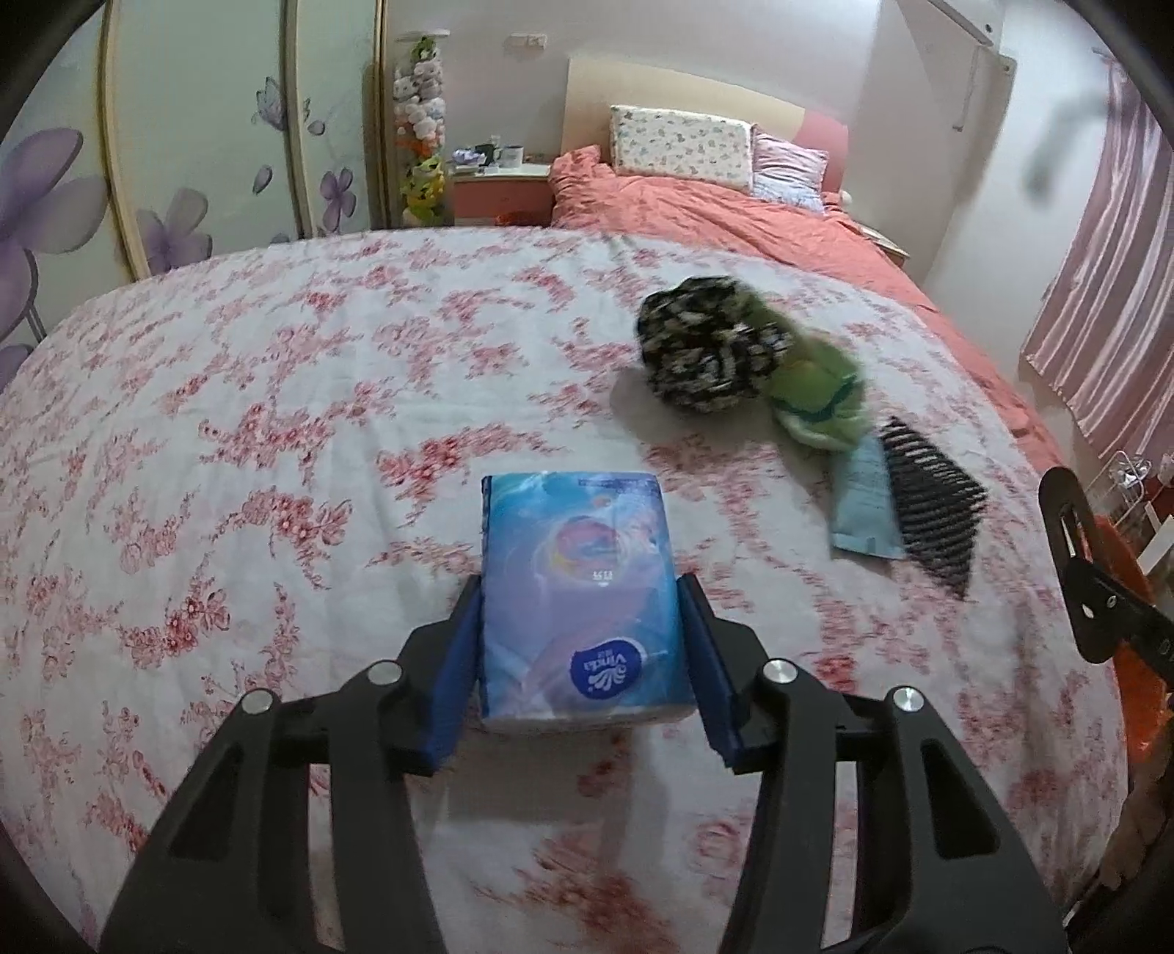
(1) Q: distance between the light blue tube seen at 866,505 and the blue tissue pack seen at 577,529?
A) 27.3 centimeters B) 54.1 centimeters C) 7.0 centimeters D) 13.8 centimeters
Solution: D
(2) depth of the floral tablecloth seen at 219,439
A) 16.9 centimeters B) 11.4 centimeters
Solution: A
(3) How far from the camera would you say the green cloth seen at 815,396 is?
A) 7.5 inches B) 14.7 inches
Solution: A
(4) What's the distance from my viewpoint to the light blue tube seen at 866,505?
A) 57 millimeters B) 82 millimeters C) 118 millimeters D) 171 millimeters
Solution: D
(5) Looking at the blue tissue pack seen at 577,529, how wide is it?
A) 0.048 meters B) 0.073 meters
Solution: A
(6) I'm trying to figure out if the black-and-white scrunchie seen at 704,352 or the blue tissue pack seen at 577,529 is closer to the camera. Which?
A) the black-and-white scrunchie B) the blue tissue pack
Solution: B
